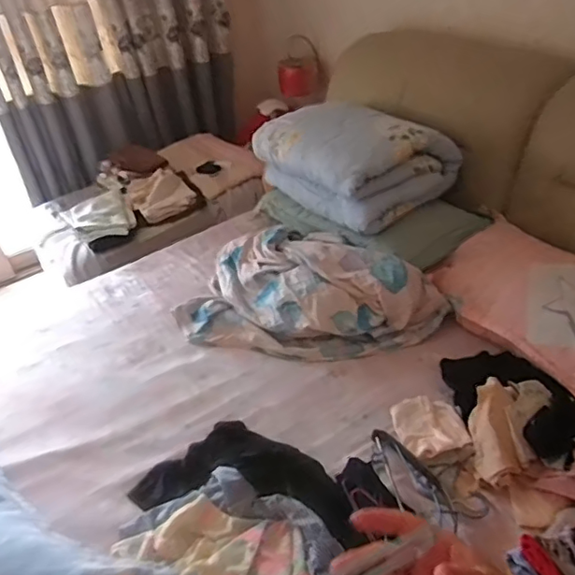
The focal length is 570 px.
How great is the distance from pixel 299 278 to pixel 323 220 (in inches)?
10.29

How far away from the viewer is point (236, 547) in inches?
42.12

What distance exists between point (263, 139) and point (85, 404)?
40.58 inches

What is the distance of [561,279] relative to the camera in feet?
4.81

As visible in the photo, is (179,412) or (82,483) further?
(179,412)

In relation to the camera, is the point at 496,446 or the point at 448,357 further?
the point at 448,357

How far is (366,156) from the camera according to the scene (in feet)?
5.46

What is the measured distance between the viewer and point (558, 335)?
1399 millimetres

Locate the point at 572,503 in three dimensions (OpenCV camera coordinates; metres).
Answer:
(0.569, 0.431, 1.116)

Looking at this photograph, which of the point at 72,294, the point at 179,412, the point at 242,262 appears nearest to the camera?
the point at 179,412

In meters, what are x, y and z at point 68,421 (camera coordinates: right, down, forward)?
(-0.560, 0.344, 1.489)

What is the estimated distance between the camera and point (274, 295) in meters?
1.70

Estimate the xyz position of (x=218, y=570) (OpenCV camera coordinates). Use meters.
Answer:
(-0.124, 0.514, 1.036)

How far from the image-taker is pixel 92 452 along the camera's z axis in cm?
140.0

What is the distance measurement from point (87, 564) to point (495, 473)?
827 millimetres

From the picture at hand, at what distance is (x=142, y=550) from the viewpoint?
1134 mm

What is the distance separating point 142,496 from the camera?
130.6 centimetres

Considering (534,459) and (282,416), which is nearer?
(534,459)

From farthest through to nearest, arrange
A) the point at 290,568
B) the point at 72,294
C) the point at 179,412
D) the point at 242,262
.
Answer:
the point at 72,294 > the point at 242,262 > the point at 179,412 > the point at 290,568

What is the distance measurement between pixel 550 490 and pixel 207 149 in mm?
2229

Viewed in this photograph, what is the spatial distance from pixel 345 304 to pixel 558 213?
0.69m

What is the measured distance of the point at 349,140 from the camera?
162.2 centimetres

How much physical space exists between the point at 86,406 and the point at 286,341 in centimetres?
55.9
